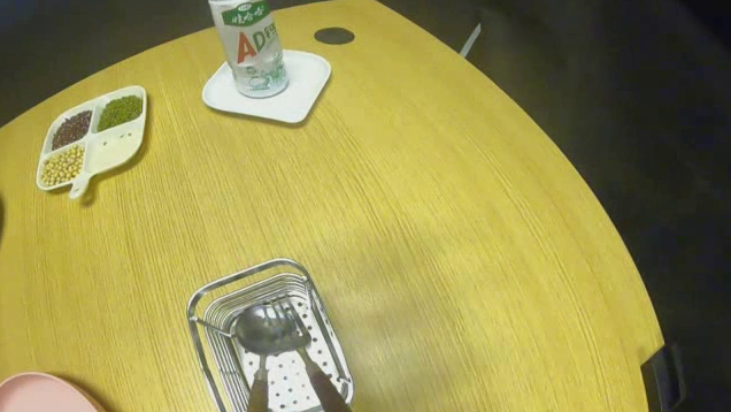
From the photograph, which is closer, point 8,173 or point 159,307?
point 159,307

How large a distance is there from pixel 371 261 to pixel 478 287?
0.098m

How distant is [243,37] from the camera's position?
0.325 meters

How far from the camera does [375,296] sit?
29.3cm

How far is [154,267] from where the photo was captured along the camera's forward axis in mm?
291

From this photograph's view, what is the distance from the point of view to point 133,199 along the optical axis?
32.9 cm

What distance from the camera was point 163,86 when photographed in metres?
0.429

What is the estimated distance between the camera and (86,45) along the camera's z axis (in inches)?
16.23

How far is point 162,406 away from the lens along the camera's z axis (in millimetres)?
223

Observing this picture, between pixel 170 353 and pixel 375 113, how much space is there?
0.346 meters

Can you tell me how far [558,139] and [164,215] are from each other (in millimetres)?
693

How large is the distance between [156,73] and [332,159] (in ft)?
1.056

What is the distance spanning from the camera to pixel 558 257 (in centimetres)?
33.1

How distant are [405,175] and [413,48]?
265 millimetres

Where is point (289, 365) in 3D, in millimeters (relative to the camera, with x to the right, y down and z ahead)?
(-55, 138, 252)

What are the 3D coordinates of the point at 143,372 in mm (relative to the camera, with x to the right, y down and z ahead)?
(-182, 154, 237)

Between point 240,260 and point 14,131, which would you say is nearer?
point 240,260

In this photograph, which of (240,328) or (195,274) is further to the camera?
(195,274)

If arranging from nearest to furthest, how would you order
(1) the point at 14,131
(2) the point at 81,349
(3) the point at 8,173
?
(2) the point at 81,349, (3) the point at 8,173, (1) the point at 14,131

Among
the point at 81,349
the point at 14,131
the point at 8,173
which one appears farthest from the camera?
the point at 14,131

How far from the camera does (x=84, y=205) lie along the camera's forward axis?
1.055ft

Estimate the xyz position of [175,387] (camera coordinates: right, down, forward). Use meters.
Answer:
(-0.149, 0.164, 0.234)

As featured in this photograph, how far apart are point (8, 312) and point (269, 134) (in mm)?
370
